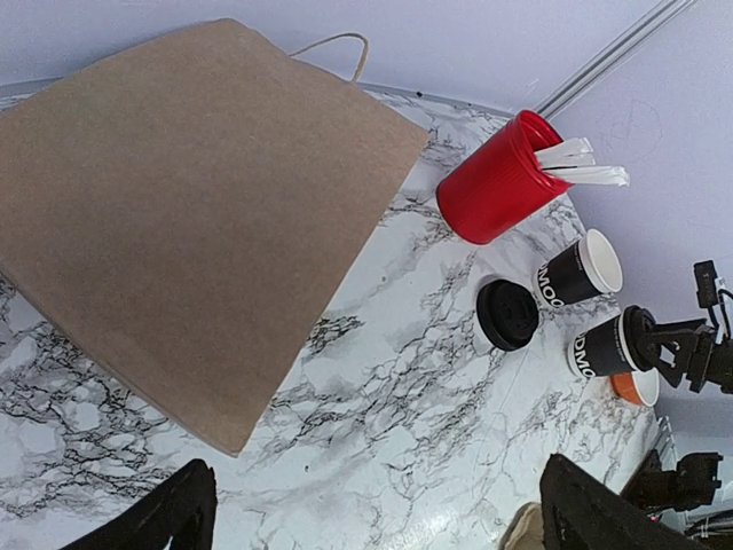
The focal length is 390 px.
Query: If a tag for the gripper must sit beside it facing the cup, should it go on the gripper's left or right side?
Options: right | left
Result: right
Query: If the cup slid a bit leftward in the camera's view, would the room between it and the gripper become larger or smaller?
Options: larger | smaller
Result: smaller
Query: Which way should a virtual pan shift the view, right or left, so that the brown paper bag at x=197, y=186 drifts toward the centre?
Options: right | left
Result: left
